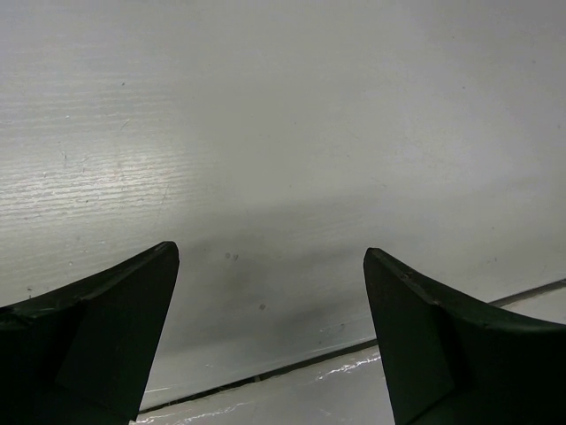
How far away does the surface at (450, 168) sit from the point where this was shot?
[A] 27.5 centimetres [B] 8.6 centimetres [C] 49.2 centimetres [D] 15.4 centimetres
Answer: [A] 27.5 centimetres
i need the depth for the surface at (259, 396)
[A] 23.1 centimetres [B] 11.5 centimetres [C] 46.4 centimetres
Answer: [A] 23.1 centimetres
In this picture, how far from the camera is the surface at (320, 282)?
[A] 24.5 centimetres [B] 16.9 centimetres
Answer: [A] 24.5 centimetres
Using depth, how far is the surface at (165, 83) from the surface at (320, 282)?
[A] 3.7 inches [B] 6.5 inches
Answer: [B] 6.5 inches
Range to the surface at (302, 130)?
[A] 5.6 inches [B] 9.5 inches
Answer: [B] 9.5 inches
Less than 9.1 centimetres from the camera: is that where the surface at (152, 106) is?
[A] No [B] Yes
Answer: [A] No
